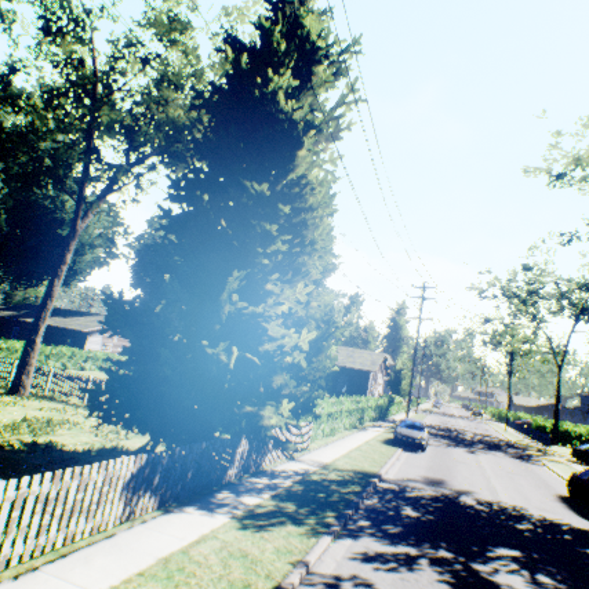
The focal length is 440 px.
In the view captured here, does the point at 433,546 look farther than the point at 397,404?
No

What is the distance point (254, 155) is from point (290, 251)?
3233 mm

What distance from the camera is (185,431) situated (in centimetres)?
1134

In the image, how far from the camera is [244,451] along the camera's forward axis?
1357 centimetres

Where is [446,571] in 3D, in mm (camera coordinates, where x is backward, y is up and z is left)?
(-8850, -5583, -3081)

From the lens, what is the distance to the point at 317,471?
51.2 ft

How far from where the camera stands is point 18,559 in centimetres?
665

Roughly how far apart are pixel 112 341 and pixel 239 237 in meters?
41.5

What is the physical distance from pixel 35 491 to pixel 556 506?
58.5 feet

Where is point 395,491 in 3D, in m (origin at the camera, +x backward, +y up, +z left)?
(-14.91, -6.67, -3.45)

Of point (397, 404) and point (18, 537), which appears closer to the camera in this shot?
point (18, 537)

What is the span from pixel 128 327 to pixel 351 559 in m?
7.48

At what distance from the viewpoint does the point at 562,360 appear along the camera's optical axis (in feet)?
162

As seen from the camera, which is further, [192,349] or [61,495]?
[192,349]

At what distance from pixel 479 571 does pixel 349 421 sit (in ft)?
66.2

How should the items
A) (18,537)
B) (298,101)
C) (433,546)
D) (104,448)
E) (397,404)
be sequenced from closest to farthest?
(18,537), (433,546), (298,101), (104,448), (397,404)

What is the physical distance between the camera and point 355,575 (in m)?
8.08

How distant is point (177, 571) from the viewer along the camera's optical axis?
277 inches

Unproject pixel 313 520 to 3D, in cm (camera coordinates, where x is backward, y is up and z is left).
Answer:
(-1035, -525, -48)

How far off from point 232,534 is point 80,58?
67.1 ft

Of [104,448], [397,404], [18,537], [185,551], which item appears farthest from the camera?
[397,404]

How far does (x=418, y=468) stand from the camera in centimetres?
2006

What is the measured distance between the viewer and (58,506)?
721 cm
